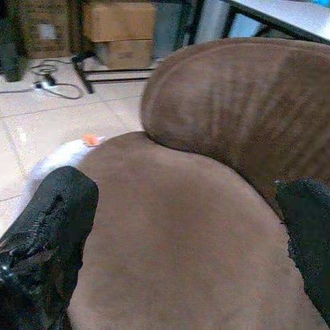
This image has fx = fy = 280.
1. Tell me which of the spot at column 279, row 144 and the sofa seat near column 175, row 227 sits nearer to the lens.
The sofa seat near column 175, row 227
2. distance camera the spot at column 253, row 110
69.3cm
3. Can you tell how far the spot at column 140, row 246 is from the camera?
52.0cm
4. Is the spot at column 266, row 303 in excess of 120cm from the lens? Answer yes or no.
No
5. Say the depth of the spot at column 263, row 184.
70.8cm
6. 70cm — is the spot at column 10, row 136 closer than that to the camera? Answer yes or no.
No
